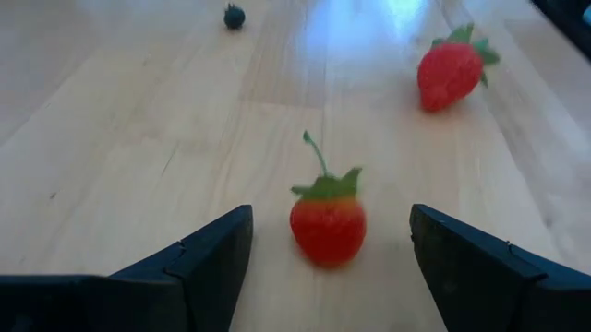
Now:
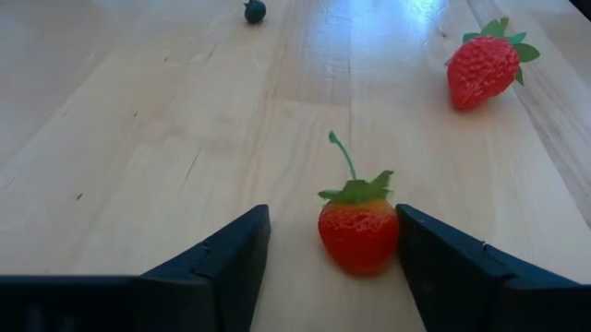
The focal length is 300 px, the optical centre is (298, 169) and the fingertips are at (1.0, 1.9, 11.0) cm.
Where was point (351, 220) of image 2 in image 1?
[322, 215]
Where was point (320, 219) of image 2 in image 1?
[292, 214]
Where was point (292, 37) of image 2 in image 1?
[270, 42]
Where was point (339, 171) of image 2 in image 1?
[311, 170]
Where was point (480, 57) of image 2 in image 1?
[445, 62]
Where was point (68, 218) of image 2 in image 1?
[41, 216]
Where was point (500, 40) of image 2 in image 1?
[463, 46]
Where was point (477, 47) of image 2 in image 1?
[442, 52]
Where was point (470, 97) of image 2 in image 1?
[438, 99]
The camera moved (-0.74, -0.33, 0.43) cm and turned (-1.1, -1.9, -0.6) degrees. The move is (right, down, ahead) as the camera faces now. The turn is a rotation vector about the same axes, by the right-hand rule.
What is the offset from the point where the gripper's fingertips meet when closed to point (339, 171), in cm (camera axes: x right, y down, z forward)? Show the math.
Same point in image 1: (311, 170)
Lens distortion: small
With the camera's turn undone = (311, 170) rotated by (1.1, 1.9, 0.6) degrees = (321, 164)
Parallax in x = 321 - 339 = -18 px
Pixels from centre = 321 - 298 = 23 px
Depth = (focal length * move right - pixels from centre * move ahead) / parallax = (300 * (-0.74) - 23 * 0.43) / (-18) = (-222 - 9.89) / (-18) = -231.89 / (-18) = 12.9 cm
Right of the camera = (x - centre x) * depth / focal length = (339 - 298) * 12.9 / 300 = 1.8 cm
Down from the camera = (y - centre y) * depth / focal length = (171 - 169) * 12.9 / 300 = 0.1 cm
Offset = (right, down, depth) - fingertips = (1.8, 0.1, 12.9) - (1.0, 1.9, 11.0) = (0.8, -1.8, 1.9) cm
Between the fingers? no
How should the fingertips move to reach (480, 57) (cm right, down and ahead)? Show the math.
Same point in image 1: (445, 62)
Lens distortion: small
With the camera's turn undone = (445, 62) rotated by (1.1, 1.9, 0.6) degrees = (460, 55)
Parallax in x = 460 - 480 = -20 px
Pixels from centre = 460 - 298 = 162 px
Depth = (focal length * move right - pixels from centre * move ahead) / parallax = (300 * (-0.74) - 162 * 0.43) / (-20) = (-222 - 69.66) / (-20) = -291.66 / (-20) = 14.6 cm
Right of the camera ≈ 9.0 cm
Down from the camera ≈ -5.5 cm
Offset = (right, down, depth) - fingertips = (9.0, -5.5, 14.6) - (1.0, 1.9, 11.0) = (8.0, -7.4, 3.6) cm
Between the fingers? no
